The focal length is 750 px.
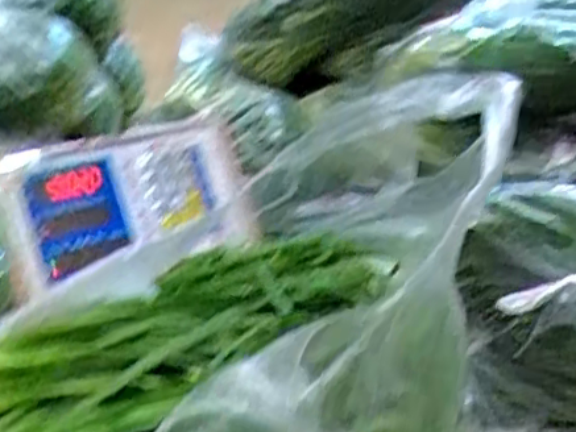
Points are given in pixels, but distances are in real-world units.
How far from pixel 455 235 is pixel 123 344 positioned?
0.917 feet

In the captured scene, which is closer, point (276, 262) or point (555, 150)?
point (276, 262)

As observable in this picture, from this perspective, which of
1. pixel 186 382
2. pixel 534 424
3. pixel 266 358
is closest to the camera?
pixel 266 358

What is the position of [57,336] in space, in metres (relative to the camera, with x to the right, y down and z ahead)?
(-0.182, 0.095, 0.600)

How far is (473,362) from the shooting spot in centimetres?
93.6

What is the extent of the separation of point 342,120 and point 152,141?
225 millimetres

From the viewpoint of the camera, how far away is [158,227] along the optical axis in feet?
2.45

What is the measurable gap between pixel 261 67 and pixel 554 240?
0.74 m

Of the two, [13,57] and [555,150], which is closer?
[555,150]

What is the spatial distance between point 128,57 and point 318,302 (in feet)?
5.00

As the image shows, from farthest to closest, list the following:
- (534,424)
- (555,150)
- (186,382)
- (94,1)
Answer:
(94,1) > (555,150) > (534,424) > (186,382)

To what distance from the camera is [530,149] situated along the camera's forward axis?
1.06 meters

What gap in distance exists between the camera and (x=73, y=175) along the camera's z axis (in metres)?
0.73

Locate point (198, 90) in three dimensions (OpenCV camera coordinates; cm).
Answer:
(-18.0, -25.3, 151.9)

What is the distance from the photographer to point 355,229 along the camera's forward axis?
0.69 m

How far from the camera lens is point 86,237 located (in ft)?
2.35

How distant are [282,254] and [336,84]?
0.76 m

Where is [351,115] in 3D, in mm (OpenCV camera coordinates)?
(51, -81, 604)

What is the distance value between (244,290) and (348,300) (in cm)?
9.7

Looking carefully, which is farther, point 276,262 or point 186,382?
point 276,262

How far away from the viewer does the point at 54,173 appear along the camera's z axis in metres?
0.73

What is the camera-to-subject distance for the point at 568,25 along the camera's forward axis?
101.8 centimetres

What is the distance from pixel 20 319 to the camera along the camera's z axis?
1.964 ft
